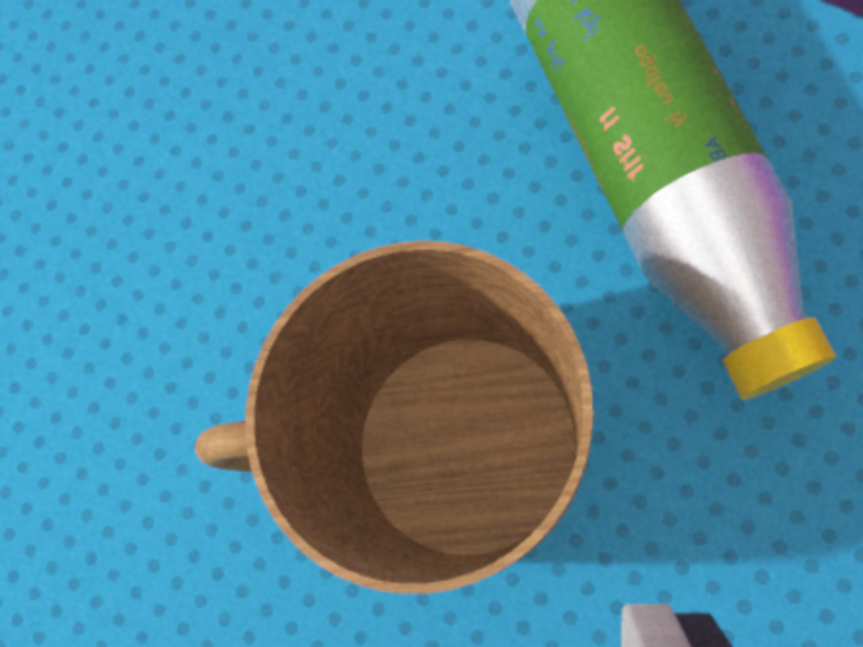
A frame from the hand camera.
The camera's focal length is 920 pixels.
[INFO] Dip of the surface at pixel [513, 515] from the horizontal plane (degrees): 0 degrees
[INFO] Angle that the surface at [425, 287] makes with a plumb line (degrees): 4 degrees
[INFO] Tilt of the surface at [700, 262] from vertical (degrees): 53 degrees
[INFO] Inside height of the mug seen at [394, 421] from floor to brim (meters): 0.083m
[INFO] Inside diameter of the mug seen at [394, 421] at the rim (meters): 0.086m
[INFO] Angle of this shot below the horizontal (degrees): 72 degrees
